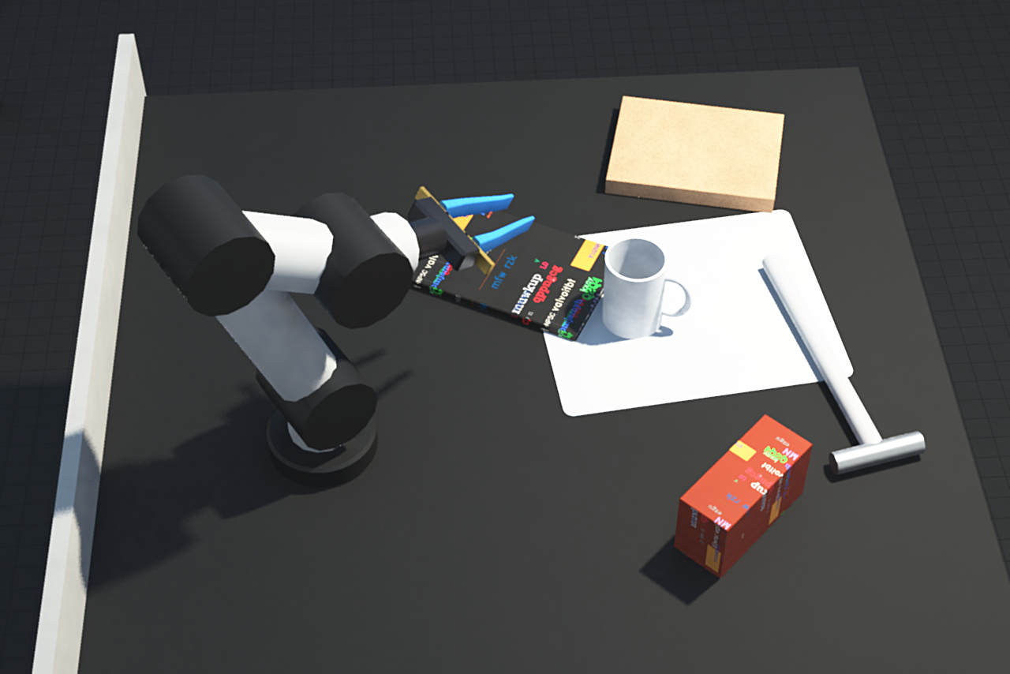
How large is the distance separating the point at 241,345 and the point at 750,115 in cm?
89.9

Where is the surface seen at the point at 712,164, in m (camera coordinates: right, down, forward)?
(0.280, -0.232, 2.383)

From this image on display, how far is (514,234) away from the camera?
79.19 inches

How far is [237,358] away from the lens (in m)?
2.195

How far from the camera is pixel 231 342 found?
2.212 meters

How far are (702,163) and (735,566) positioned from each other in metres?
0.632

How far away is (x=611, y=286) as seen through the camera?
7.098 feet

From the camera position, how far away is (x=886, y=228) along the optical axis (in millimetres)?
2341

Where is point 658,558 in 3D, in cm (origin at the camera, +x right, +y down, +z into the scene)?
(17.3, 25.0, 199.5)

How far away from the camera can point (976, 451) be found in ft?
10.682

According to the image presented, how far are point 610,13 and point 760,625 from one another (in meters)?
2.423

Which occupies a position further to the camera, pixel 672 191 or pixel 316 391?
pixel 672 191

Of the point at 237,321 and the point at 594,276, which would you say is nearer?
the point at 237,321

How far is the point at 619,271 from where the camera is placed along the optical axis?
221.9cm

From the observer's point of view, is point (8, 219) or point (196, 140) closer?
point (196, 140)

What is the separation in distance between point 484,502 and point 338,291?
38.4 centimetres

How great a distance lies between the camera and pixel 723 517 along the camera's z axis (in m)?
1.919
